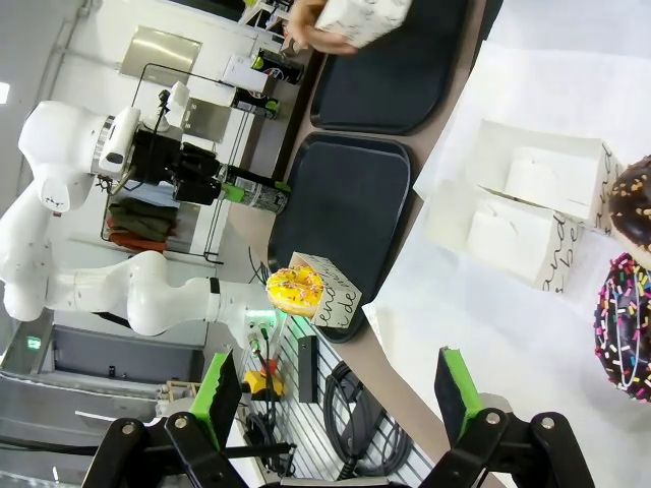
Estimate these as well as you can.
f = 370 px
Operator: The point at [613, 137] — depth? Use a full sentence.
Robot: The point at [613, 137] has a depth from the camera of 0.200 m.
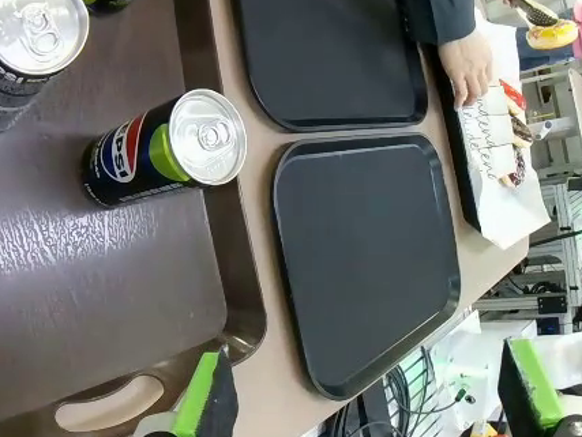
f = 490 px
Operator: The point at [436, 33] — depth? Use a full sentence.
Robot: The point at [436, 33] has a depth from the camera of 0.597 m.
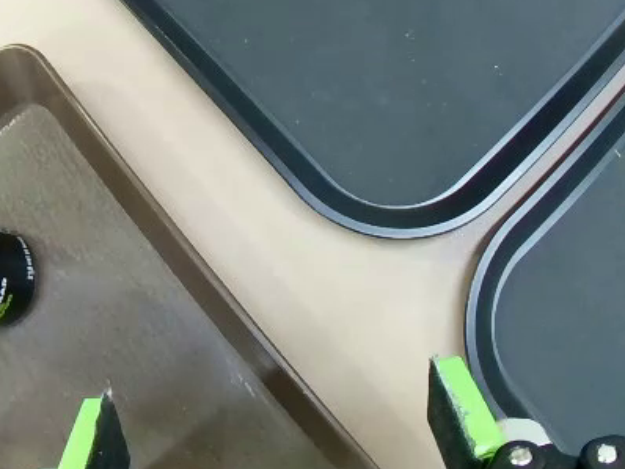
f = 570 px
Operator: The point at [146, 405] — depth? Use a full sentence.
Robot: The point at [146, 405] has a depth from the camera of 0.239 m.
